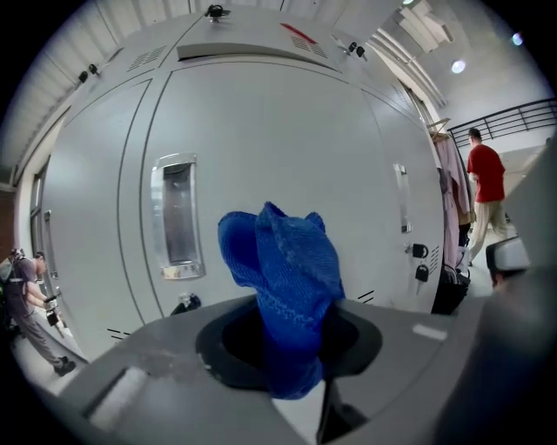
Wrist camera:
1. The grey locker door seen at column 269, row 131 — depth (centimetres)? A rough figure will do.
11 centimetres
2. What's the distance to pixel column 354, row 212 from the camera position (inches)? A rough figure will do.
5 inches
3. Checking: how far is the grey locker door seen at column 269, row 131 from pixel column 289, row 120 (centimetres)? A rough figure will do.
3 centimetres
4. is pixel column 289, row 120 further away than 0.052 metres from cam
yes
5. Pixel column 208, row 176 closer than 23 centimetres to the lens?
yes
